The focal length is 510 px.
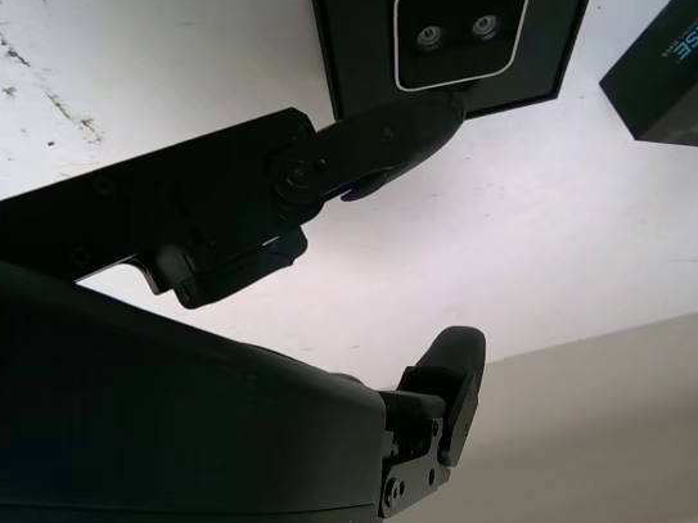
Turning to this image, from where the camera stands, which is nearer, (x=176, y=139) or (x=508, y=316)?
(x=176, y=139)

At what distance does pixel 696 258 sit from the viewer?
424mm

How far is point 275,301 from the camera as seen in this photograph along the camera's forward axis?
0.367m

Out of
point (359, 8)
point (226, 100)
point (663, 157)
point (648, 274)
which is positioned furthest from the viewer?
point (648, 274)

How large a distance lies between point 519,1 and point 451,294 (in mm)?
278

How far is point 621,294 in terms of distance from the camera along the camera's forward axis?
0.464 m

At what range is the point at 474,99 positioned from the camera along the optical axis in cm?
18.8

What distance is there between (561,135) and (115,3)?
211 mm

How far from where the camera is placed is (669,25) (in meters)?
0.222

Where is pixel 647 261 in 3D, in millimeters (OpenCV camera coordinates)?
(244, 0, 410)

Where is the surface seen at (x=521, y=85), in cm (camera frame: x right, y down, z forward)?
(6.3, -6.5, 18.5)

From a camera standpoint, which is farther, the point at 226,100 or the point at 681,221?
the point at 681,221

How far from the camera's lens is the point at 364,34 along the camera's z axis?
0.152m

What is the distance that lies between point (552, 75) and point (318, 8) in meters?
0.093

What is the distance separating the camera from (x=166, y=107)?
206 mm

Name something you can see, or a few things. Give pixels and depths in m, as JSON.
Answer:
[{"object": "box", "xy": [352, 32], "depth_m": 0.151}]

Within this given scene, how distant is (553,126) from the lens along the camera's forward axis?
0.255m

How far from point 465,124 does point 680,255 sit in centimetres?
28.1
